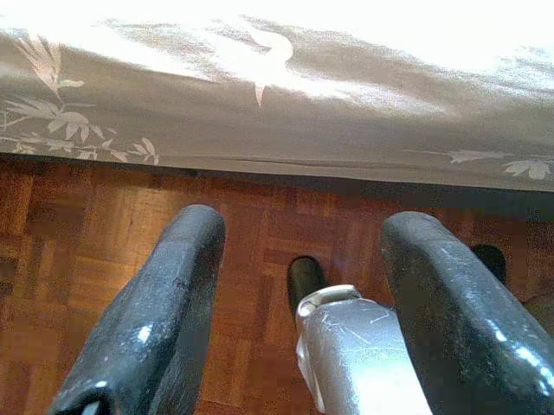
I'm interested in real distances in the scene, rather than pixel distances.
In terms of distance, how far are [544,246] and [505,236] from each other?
2.86 inches

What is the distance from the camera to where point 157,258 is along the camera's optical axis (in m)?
0.07

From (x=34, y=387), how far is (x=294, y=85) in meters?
0.80

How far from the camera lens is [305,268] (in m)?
0.63

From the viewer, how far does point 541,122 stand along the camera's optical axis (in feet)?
0.82

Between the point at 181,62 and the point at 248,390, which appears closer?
the point at 181,62

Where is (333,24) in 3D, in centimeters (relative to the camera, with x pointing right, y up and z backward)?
(3.7, 13.1, -24.4)

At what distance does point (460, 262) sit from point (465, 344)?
0.02 m

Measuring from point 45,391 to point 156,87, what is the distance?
0.71m

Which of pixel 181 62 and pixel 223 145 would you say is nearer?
pixel 181 62

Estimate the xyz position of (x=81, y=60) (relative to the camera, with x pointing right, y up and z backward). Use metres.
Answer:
(-0.162, 0.120, -0.277)

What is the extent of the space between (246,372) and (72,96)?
0.56 metres

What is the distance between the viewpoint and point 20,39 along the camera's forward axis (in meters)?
0.28

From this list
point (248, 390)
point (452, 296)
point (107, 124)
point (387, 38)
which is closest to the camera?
point (452, 296)

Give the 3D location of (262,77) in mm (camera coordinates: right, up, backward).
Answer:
(-14, 100, -264)

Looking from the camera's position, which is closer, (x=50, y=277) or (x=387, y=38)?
(x=387, y=38)

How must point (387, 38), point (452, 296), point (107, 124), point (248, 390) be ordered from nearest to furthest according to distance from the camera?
point (452, 296), point (387, 38), point (107, 124), point (248, 390)

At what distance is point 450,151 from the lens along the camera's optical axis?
0.30 meters

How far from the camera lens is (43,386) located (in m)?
0.68

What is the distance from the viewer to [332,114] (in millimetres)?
274

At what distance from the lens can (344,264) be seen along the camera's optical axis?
0.66 metres

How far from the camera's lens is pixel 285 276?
2.193ft

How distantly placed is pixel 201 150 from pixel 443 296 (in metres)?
0.33
